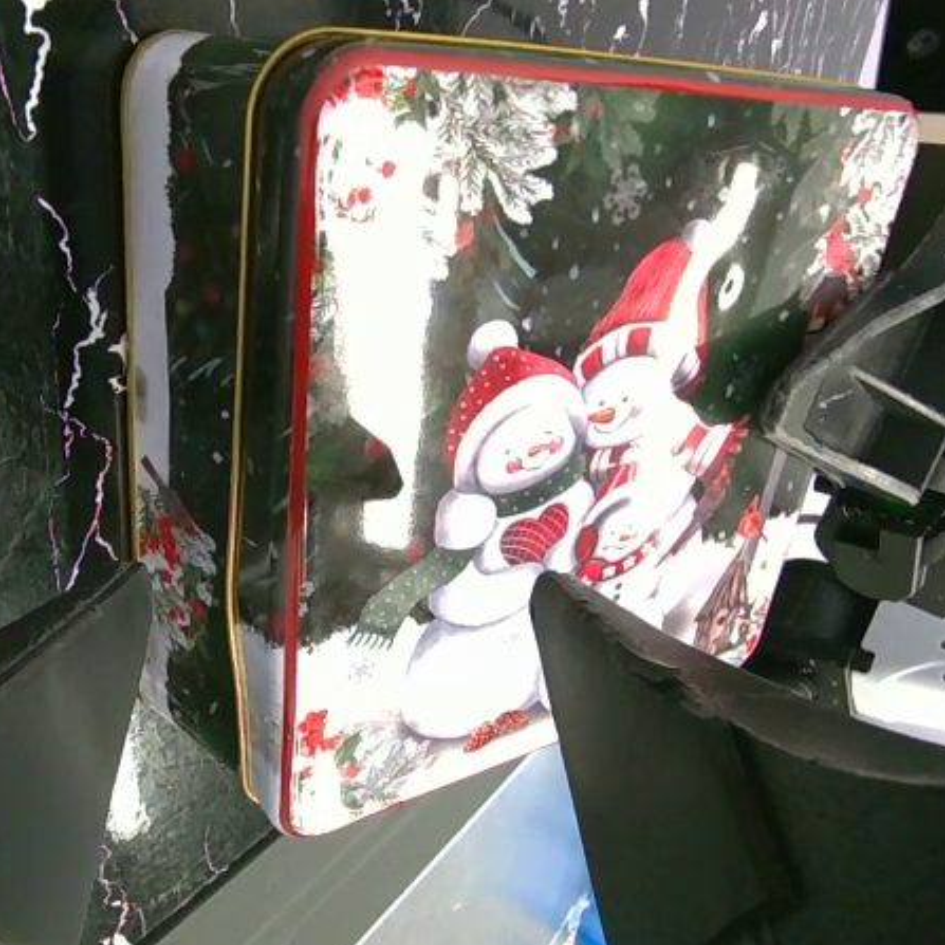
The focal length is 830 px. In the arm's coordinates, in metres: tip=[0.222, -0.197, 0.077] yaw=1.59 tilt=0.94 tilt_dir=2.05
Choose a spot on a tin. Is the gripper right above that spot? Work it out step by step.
Tin: at (472, 301)
Spot straight below the gripper: (310, 570)
Offset right in the image ≈ 0.030 m
Offset up in the image ≈ 0.046 m
Image right, in the arm's axes = (cos(yaw), sin(yaw)) = (cos(1.59), sin(1.59)) = (-0.019, 1.000)
Image up, in the arm's axes = (-sin(yaw), cos(yaw)) = (-1.000, -0.019)
Move = offset right · image right + offset up · image up = 0.030 · (-0.019, 1.000) + 0.046 · (-1.000, -0.019) = (-0.047, 0.029) m
New position = tip + move = (0.222, -0.197) + (-0.047, 0.029) = (0.175, -0.168) m
Distance to move = √((-0.047)² + 0.029²) = 0.055 m
Lined up (within 0.02 m)? 0.055 ≥ 0.02, so no
